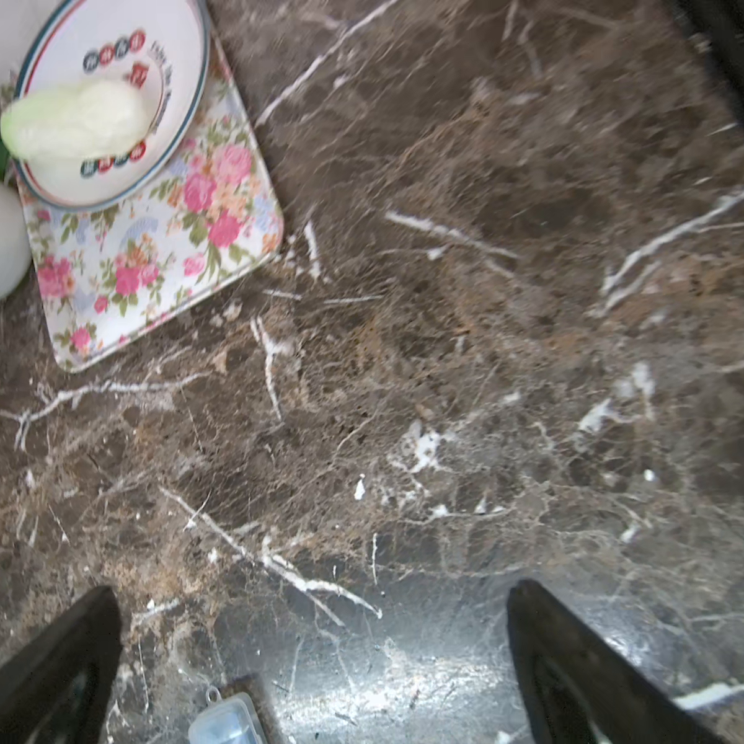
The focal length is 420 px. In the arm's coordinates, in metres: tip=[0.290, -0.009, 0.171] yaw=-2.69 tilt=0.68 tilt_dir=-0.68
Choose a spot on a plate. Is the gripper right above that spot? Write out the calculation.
Plate: at (171, 97)
Going straight down, the gripper lands at: (406, 500)
Offset right in the picture ≈ -0.172 m
Offset up in the picture ≈ 0.280 m
Picture right, in the arm's axes = (cos(yaw), sin(yaw)) = (cos(-2.69), sin(-2.69)) = (-0.900, -0.436)
Picture up, in the arm's axes = (-sin(yaw), cos(yaw)) = (0.436, -0.900)
Move = offset right * picture right + offset up * picture up = -0.172 * (-0.900, -0.436) + 0.280 * (0.436, -0.900) = (0.277, -0.177) m
Target = tip + move = (0.290, -0.009) + (0.277, -0.177) = (0.567, -0.186) m
Length of the move = sqrt(0.277^2 + (-0.177)^2) = 0.329 m
Lined up (within 0.02 m)? 0.329 >= 0.02, so no
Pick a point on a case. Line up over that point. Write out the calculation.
Case: at (227, 717)
Going straight down, the gripper lands at: (406, 500)
Offset right in the picture ≈ -0.109 m
Offset up in the picture ≈ -0.125 m
Picture right, in the arm's axes = (cos(yaw), sin(yaw)) = (cos(-2.69), sin(-2.69)) = (-0.900, -0.436)
Picture up, in the arm's axes = (-sin(yaw), cos(yaw)) = (0.436, -0.900)
Move = offset right * picture right + offset up * picture up = -0.109 * (-0.900, -0.436) + (-0.125) * (0.436, -0.900) = (0.044, 0.160) m
Target = tip + move = (0.290, -0.009) + (0.044, 0.160) = (0.334, 0.151) m
Length of the move = sqrt(0.044^2 + 0.160^2) = 0.166 m
Lined up to begin with (within 0.02 m)? 0.166 >= 0.02, so no
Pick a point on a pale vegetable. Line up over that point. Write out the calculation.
Pale vegetable: at (81, 122)
Going straight down, the gripper lands at: (406, 500)
Offset right in the picture ≈ -0.222 m
Offset up in the picture ≈ 0.246 m
Picture right, in the arm's axes = (cos(yaw), sin(yaw)) = (cos(-2.69), sin(-2.69)) = (-0.900, -0.436)
Picture up, in the arm's axes = (-sin(yaw), cos(yaw)) = (0.436, -0.900)
Move = offset right * picture right + offset up * picture up = -0.222 * (-0.900, -0.436) + 0.246 * (0.436, -0.900) = (0.307, -0.125) m
Target = tip + move = (0.290, -0.009) + (0.307, -0.125) = (0.597, -0.134) m
Length of the move = sqrt(0.307^2 + (-0.125)^2) = 0.331 m
Lined up to begin with (within 0.02 m)? 0.331 >= 0.02, so no
